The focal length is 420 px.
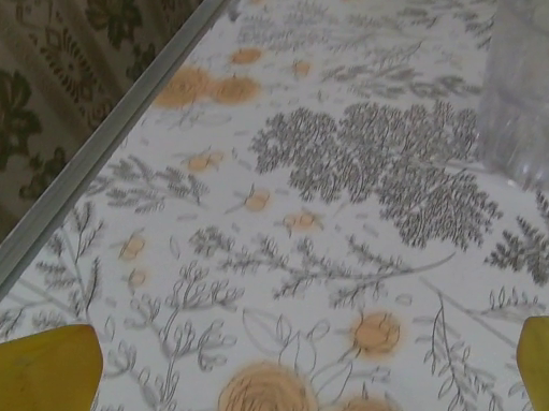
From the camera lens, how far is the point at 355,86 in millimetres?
275

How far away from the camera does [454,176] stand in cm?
22.2

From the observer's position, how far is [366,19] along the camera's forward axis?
0.320 meters

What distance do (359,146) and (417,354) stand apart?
121 millimetres

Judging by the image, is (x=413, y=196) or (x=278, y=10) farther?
(x=278, y=10)

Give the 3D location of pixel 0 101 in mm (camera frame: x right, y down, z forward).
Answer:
(-177, -68, 278)

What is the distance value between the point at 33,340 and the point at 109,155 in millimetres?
207

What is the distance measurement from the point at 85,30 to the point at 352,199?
0.252m

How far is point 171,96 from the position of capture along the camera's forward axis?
294 mm

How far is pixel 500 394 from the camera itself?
0.524 feet

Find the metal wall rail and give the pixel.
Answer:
(92, 167)

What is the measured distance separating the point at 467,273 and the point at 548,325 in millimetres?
114

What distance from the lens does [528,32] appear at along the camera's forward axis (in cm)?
15.0

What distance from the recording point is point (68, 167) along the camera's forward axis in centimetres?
32.8

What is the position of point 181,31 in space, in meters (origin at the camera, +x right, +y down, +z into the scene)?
(-0.092, -0.173, 0.413)

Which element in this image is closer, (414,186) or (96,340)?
(96,340)

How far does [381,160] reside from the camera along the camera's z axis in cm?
23.6

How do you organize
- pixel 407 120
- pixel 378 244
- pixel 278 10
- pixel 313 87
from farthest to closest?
pixel 278 10 → pixel 313 87 → pixel 407 120 → pixel 378 244
